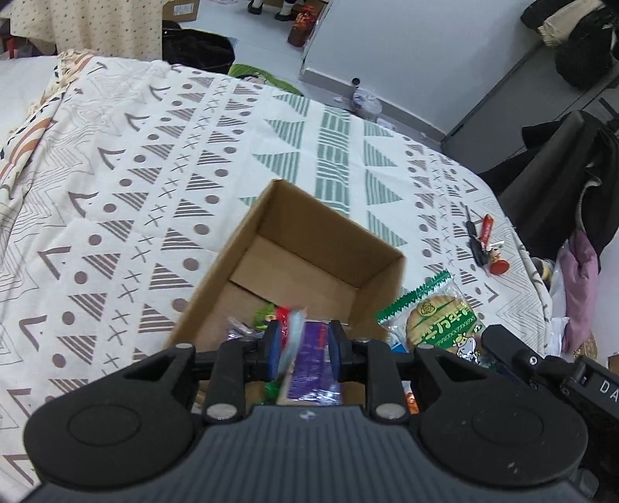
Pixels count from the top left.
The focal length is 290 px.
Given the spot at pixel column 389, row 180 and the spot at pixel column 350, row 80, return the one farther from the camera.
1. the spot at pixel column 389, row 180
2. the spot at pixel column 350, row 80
2.
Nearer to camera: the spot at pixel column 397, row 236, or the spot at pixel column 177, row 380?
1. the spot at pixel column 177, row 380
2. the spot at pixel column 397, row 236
1.
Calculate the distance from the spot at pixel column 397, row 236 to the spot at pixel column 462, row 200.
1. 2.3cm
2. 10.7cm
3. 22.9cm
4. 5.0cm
3.
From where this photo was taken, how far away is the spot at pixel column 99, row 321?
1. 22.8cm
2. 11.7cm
1.
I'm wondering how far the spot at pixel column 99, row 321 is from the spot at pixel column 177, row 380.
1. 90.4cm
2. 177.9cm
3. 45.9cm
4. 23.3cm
4.
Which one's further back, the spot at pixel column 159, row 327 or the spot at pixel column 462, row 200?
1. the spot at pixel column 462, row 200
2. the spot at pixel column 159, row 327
1.
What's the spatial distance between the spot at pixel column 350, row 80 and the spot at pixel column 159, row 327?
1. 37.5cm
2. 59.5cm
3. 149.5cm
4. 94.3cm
3.
